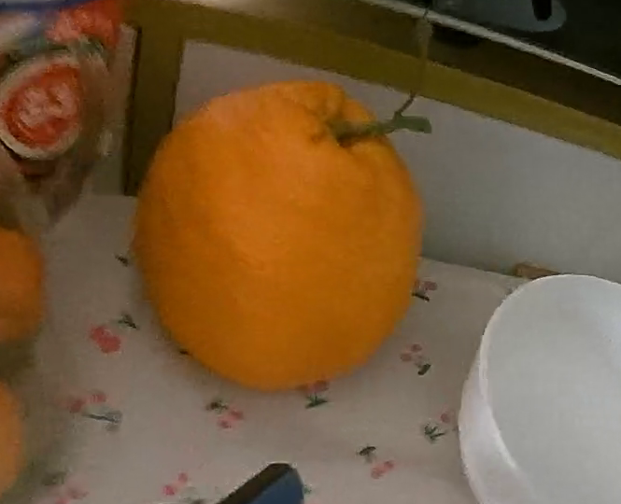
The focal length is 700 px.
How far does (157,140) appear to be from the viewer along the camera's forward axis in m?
0.29

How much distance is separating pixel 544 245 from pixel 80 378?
8.21 inches

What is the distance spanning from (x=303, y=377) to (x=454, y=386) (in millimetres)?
68

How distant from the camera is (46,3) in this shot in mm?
183

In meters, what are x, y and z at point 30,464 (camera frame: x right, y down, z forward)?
(-0.085, 0.059, 0.186)

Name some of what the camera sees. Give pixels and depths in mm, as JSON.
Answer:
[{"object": "big orange", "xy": [279, 239], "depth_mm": 188}, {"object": "plain white bowl", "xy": [606, 426], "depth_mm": 228}]

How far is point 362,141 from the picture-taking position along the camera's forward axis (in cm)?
19.8

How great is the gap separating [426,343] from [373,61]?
0.366ft

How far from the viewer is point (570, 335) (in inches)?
9.23

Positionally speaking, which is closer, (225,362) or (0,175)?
(0,175)

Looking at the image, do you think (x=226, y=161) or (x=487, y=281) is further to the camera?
(x=487, y=281)

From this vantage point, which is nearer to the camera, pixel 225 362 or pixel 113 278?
pixel 225 362

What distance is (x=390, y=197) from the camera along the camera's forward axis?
201mm

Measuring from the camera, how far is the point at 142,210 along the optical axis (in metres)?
0.22

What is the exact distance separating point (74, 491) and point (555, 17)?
201mm

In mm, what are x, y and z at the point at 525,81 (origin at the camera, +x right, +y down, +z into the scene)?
(83, -70, 264)

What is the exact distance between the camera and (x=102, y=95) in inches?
8.68

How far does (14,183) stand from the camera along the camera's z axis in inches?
7.32
